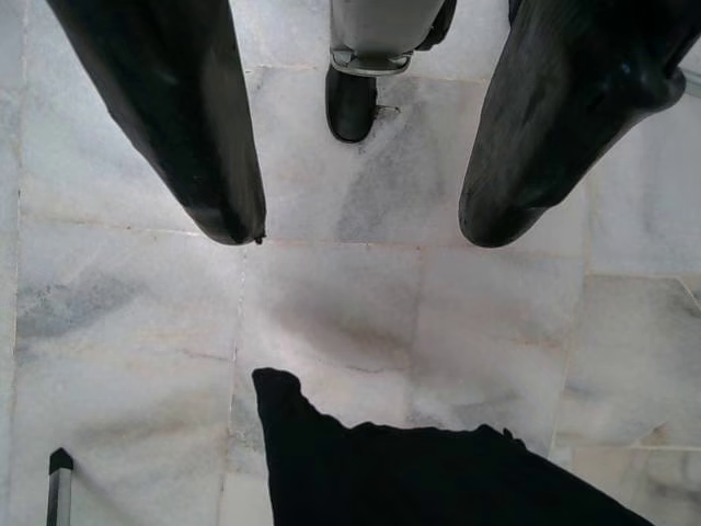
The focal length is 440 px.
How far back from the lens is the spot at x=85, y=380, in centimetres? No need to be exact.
Maybe 64 centimetres.
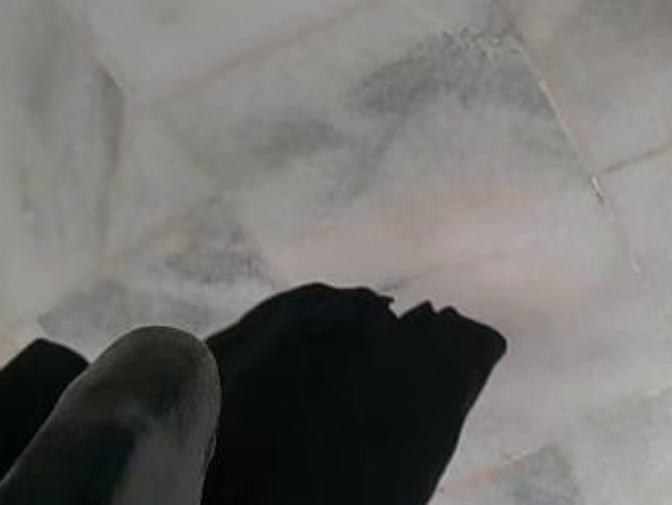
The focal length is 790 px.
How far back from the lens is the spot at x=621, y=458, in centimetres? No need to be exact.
Maybe 63 centimetres.
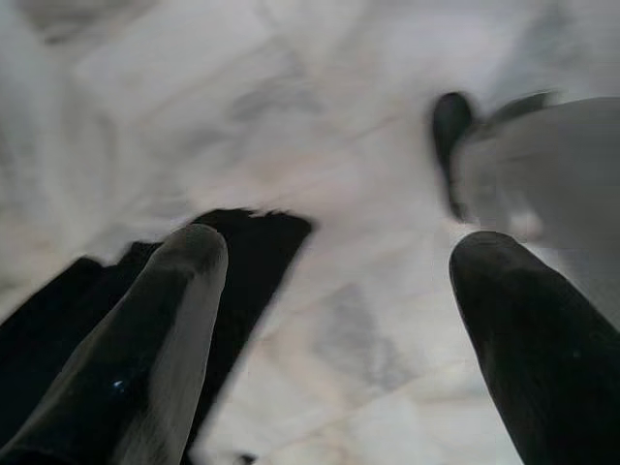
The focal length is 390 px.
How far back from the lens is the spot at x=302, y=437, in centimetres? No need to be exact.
Maybe 83 centimetres.
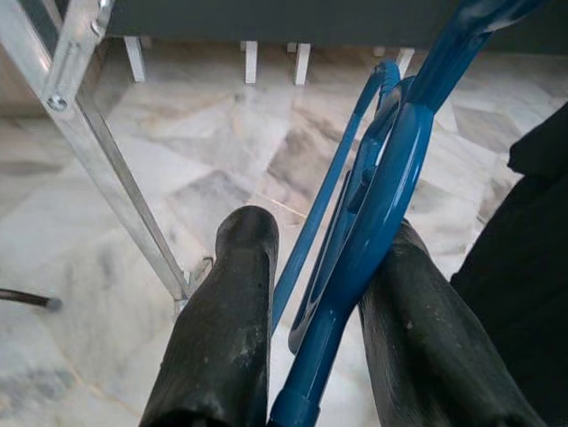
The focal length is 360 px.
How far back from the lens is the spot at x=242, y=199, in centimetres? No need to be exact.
Maybe 101 centimetres.
